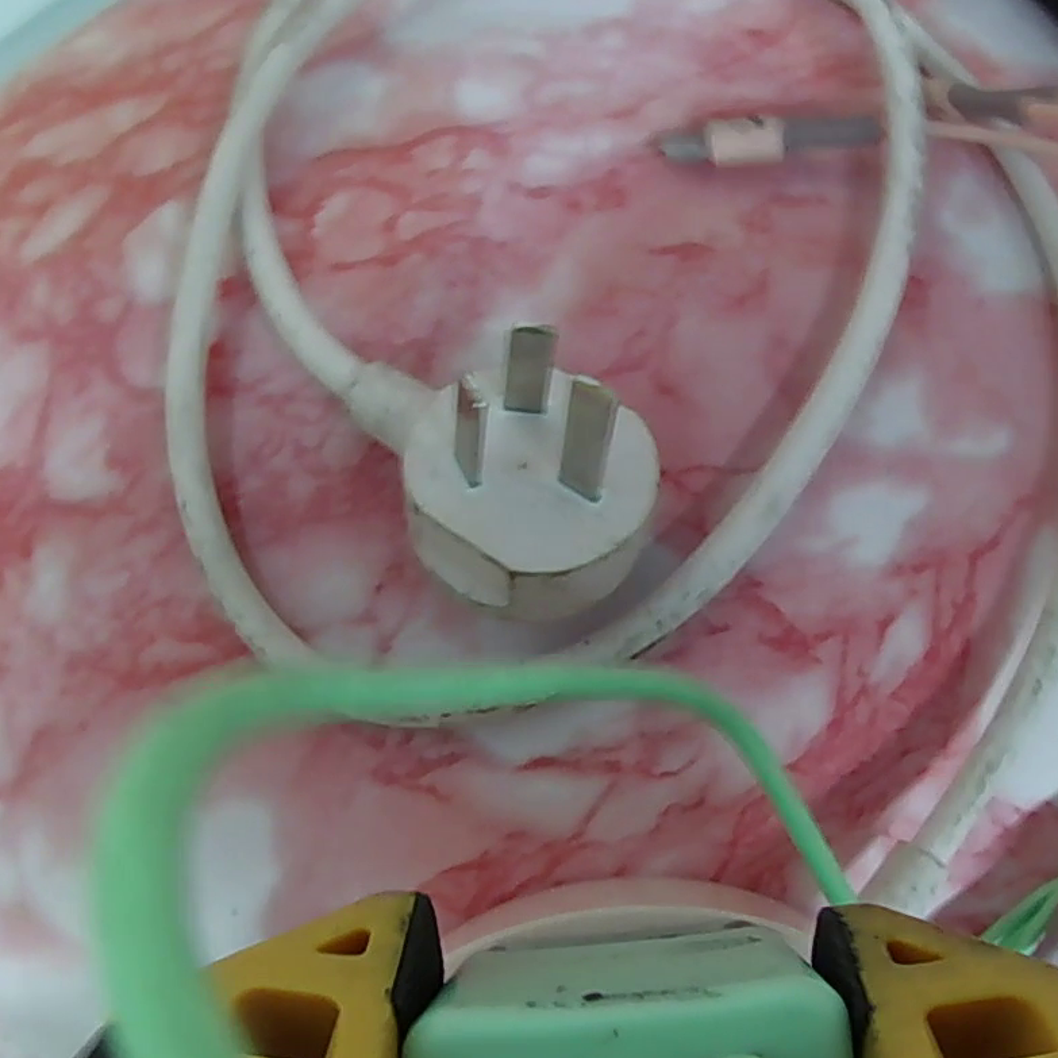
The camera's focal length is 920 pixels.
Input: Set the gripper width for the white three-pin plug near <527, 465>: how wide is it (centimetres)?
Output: 3.8 cm.
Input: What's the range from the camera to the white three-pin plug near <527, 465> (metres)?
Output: 0.126 m.
